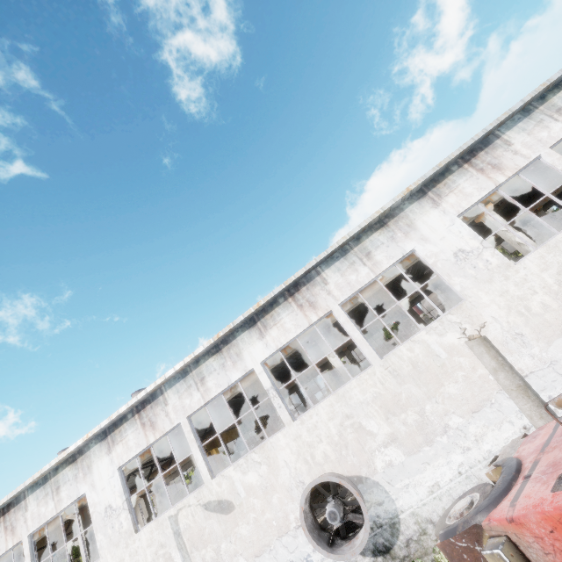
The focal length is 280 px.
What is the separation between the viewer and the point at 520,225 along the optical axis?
2645 cm

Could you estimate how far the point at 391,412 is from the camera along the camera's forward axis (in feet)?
32.2

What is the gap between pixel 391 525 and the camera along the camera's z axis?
896 cm

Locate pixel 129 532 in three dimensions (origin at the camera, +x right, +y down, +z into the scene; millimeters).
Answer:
(-6271, 10415, 11633)

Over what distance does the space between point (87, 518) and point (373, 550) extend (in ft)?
53.7

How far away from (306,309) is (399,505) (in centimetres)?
719

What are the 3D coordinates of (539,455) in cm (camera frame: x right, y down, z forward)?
(370, 249, 402)

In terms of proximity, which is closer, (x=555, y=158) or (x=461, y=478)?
(x=461, y=478)

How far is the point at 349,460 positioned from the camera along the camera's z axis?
9.83 meters

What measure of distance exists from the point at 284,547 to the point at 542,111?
1888 cm

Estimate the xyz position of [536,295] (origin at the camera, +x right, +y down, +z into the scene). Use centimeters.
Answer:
(858, 49, 941)

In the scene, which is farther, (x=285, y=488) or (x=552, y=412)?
(x=285, y=488)

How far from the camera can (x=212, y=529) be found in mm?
10625

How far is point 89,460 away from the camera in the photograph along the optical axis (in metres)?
13.2

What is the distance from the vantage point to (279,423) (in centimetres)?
2556

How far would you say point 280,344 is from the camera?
11.8m

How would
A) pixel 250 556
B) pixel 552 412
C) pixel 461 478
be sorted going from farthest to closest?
pixel 250 556 > pixel 461 478 > pixel 552 412

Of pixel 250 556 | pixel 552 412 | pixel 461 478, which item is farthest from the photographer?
pixel 250 556

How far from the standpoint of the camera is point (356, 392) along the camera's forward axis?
10.4 m

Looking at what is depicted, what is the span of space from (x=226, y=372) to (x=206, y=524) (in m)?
5.55

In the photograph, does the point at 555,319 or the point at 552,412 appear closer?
the point at 552,412

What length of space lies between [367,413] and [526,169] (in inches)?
533

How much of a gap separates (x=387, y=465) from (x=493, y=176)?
447 inches
